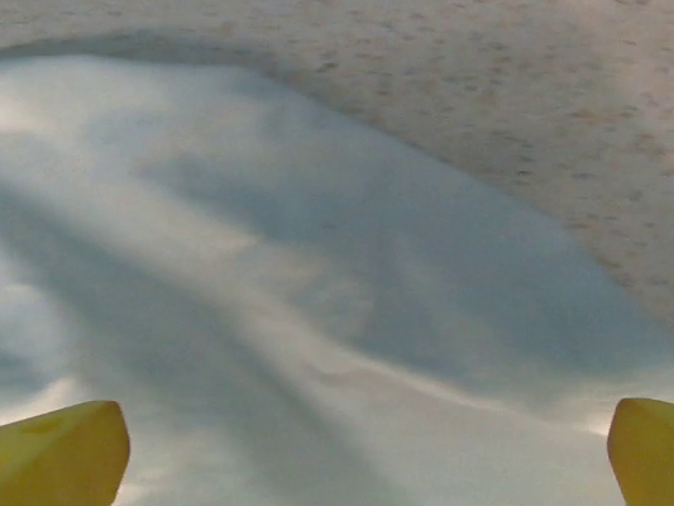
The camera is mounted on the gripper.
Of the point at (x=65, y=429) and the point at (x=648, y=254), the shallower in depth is the point at (x=65, y=429).
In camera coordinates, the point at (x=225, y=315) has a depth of 176 millimeters.
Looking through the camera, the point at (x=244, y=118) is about 178 millimeters away.
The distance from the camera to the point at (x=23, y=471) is 71 millimeters.
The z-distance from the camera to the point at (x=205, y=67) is 185 millimeters.
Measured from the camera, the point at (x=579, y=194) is 163 millimeters away.
